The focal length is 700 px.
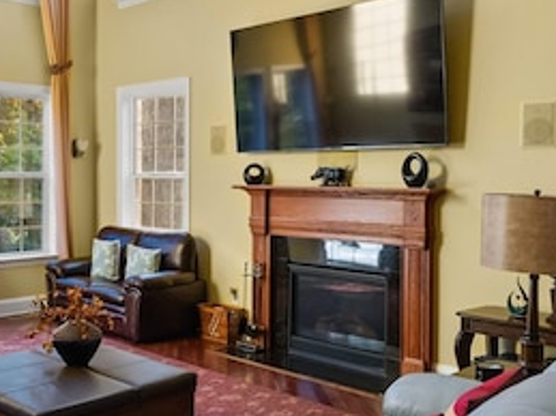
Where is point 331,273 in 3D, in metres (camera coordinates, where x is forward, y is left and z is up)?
(5.64, -0.38, -0.50)

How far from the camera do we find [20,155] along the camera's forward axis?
687 centimetres

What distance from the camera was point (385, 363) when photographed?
537 cm

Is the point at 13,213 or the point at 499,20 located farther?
the point at 13,213

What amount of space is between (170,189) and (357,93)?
2380 mm

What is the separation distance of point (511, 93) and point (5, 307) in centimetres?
485

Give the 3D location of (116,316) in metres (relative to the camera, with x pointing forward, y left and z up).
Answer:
(5.95, 1.41, -0.95)

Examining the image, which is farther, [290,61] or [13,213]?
[13,213]

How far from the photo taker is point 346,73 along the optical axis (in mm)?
5403

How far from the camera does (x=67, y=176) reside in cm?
707

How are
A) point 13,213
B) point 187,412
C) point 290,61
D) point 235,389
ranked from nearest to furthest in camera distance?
point 187,412, point 235,389, point 290,61, point 13,213

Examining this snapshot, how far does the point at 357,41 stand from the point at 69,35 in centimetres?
339

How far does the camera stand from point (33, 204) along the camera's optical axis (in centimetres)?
702

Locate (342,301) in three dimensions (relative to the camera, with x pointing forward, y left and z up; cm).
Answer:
(562, -46, -72)

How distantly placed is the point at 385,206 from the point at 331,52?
1.25 metres

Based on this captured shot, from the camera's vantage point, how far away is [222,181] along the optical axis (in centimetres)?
637

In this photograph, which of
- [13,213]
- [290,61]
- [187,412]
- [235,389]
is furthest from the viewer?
[13,213]

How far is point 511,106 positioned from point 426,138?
0.56 m

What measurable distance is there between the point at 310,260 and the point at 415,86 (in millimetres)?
1604

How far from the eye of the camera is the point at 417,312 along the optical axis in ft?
16.9

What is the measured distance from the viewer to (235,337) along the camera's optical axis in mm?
6051

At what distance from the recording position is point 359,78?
5.33 metres
